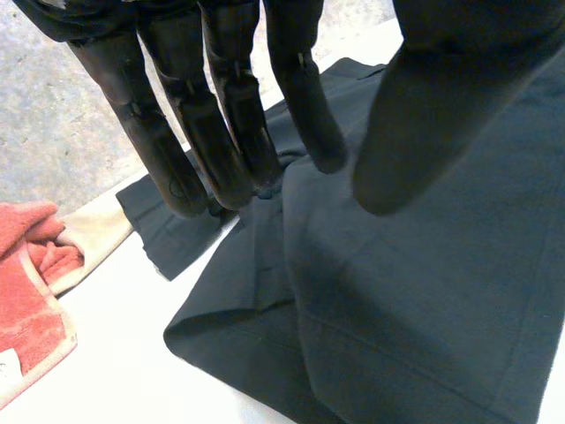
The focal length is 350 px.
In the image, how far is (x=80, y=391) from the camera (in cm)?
24.8

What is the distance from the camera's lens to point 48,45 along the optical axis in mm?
598

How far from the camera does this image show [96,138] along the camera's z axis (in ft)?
2.20

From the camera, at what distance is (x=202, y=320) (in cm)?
24.4

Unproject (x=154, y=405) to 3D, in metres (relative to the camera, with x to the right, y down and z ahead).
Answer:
(-0.079, 0.117, 0.212)

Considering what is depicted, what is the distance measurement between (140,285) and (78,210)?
0.45 metres

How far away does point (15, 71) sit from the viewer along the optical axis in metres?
0.58

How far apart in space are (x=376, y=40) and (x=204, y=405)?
82.4 centimetres

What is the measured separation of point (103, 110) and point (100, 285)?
43.6 centimetres

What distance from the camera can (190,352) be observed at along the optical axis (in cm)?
23.3

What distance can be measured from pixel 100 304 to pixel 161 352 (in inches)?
5.02

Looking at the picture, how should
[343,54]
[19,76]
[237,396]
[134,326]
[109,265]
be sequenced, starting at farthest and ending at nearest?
[343,54] → [19,76] → [109,265] → [134,326] → [237,396]

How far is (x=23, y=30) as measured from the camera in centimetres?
57.5

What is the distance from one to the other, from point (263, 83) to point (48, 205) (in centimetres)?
53.9

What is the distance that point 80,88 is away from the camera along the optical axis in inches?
25.08

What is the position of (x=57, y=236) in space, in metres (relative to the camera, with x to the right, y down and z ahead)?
(-0.292, 0.028, 0.445)

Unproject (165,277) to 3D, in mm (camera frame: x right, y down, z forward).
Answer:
(-111, 59, 325)

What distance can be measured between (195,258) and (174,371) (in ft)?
0.41

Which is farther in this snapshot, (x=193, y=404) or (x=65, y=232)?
(x=65, y=232)

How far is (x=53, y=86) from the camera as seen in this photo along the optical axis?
61.5 centimetres

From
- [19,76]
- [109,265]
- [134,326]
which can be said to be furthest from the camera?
[19,76]

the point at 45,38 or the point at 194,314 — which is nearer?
the point at 194,314

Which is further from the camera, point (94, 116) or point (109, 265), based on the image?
point (94, 116)
